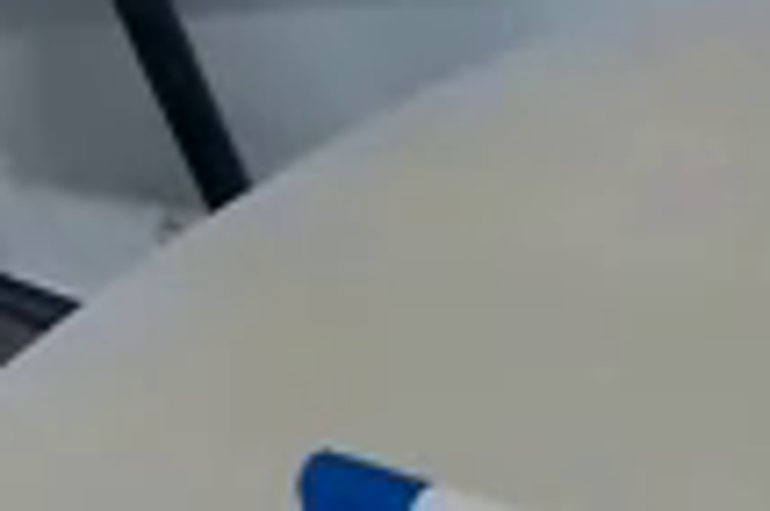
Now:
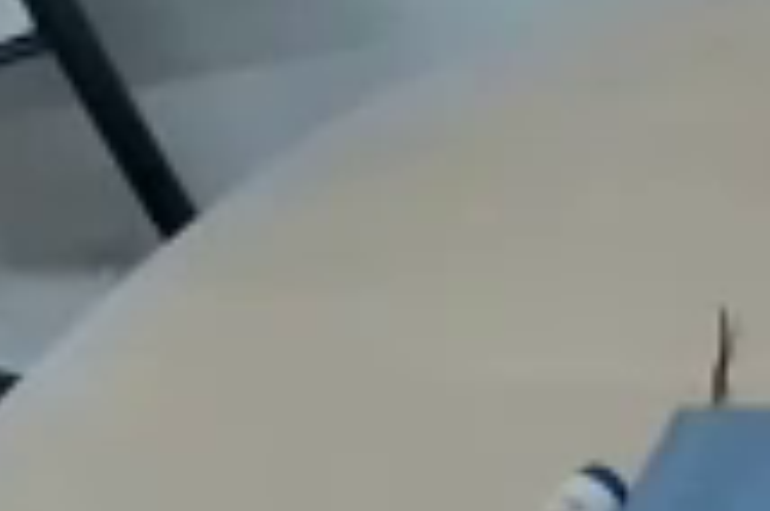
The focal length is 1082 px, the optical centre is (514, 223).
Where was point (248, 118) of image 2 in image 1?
[329, 67]
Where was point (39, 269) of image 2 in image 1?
[91, 193]
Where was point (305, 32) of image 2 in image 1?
out of view
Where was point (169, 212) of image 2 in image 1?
[214, 166]
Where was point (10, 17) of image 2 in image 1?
out of view
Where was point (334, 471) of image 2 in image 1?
out of view
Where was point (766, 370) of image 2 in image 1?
out of view
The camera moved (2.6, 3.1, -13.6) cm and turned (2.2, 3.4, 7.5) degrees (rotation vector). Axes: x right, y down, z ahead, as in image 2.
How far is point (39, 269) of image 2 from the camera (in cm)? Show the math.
In image 1: (91, 193)
Lens distortion: too large to triangulate
Estimated depth: about 194.9 cm
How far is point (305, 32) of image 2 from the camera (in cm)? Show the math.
In image 1: out of view, so can't triangulate
Estimated depth: about 118.6 cm
